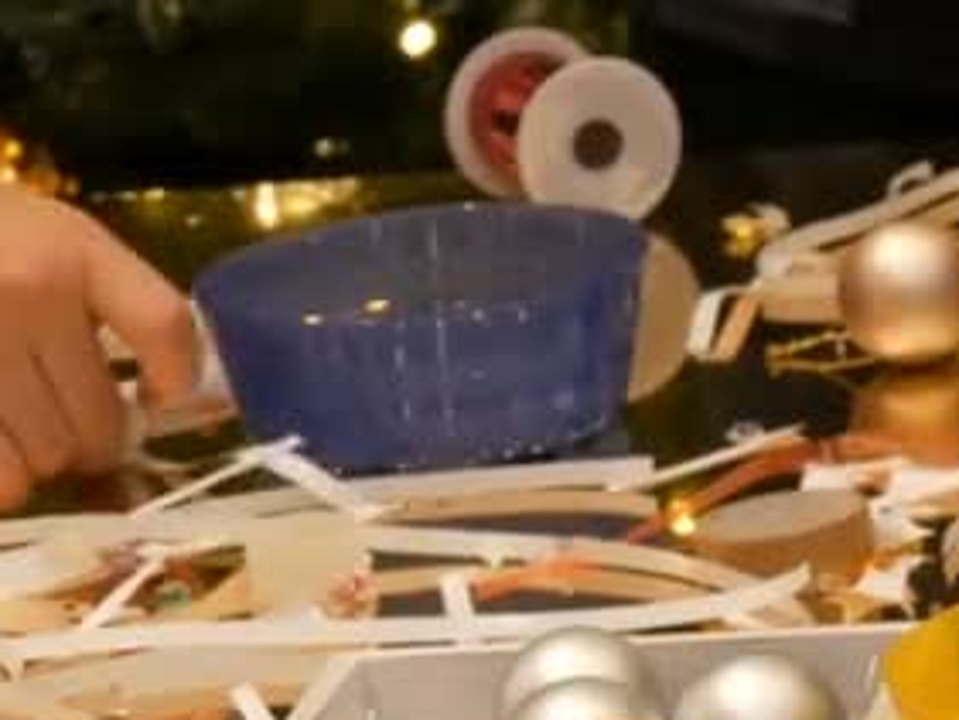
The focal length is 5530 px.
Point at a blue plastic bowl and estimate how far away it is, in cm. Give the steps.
Position in the image: (431, 332)
Edges: (220, 349), (636, 319)
Span in pixels = √((636 − 220)² + (349 − 319)²) = 417 px
Real span ≈ 15.0 cm
Distance from the camera = focal length × real span ÷ span in pixels = 5530 × 15.0 ÷ 417 = 198.9 cm
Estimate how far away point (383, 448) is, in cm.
199.3
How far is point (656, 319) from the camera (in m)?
2.059
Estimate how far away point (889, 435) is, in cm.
193.3
